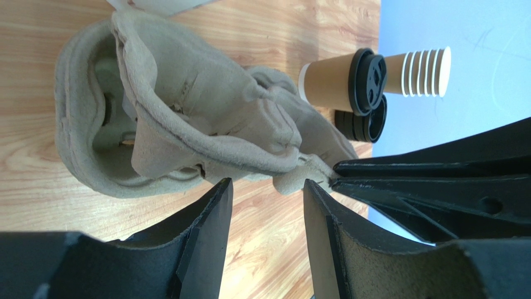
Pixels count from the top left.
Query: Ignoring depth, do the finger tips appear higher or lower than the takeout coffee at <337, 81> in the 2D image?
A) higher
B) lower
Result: B)
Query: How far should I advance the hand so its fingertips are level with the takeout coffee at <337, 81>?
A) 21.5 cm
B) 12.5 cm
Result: A)
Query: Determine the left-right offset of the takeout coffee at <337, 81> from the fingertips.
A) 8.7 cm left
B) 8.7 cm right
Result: B)
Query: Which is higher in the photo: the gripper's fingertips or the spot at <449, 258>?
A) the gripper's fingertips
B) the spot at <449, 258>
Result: A)
